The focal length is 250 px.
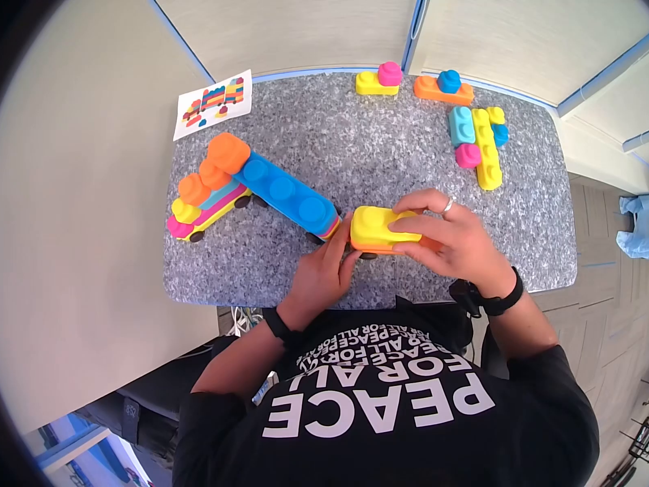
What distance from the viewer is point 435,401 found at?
19.1cm

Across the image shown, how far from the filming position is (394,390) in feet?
0.709

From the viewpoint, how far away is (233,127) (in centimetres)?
49.4

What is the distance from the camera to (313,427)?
18.6 centimetres

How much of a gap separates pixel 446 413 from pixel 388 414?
5.6cm

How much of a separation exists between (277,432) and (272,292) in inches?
11.31

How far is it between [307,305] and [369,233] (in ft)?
0.509

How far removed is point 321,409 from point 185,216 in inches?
14.49

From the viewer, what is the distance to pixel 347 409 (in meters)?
0.202

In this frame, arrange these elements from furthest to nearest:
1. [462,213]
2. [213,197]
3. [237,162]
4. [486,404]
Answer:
1. [213,197]
2. [237,162]
3. [462,213]
4. [486,404]

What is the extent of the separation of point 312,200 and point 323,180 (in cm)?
18.5

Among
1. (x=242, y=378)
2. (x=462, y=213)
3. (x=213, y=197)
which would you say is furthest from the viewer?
(x=213, y=197)

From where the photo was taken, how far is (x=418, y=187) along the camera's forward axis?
434mm

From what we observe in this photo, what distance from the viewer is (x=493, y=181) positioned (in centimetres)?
38.2

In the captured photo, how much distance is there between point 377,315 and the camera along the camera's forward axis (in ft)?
1.553

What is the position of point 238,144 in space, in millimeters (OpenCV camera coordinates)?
(-108, -121, 279)

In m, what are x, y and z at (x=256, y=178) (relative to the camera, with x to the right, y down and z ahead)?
(-0.085, -0.080, 0.296)

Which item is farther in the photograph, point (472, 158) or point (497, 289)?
point (472, 158)

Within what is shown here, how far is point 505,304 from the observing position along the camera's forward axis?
0.271 metres

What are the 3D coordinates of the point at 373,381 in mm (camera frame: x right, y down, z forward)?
(50, 149, 237)

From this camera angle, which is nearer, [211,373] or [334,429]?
[334,429]

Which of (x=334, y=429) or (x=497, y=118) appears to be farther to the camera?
(x=497, y=118)

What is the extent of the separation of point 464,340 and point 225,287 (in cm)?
53.0
